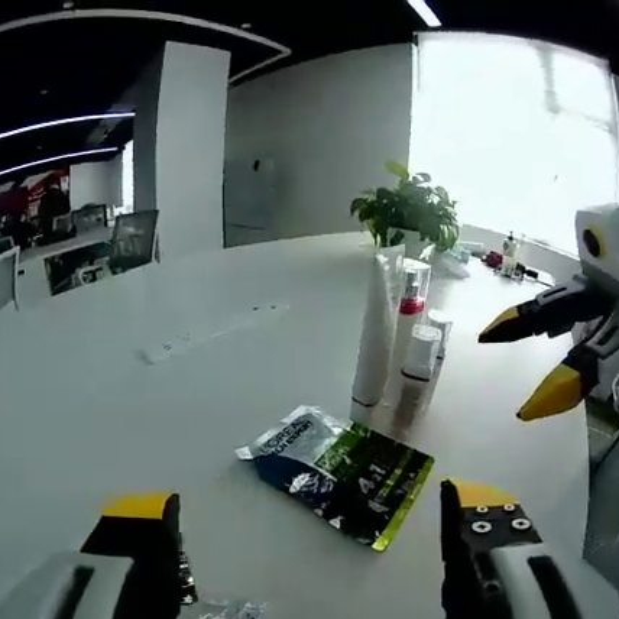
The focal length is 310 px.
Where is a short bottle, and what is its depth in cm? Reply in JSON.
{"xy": [420, 365], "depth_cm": 25.6}
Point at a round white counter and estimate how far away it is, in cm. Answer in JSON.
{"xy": [55, 420], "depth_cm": 27.9}
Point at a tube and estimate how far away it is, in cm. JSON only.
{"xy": [375, 336], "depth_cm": 26.2}
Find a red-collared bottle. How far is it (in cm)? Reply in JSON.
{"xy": [412, 301], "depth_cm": 29.4}
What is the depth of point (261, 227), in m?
3.25
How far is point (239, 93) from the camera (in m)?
2.78
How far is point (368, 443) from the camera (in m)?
0.29
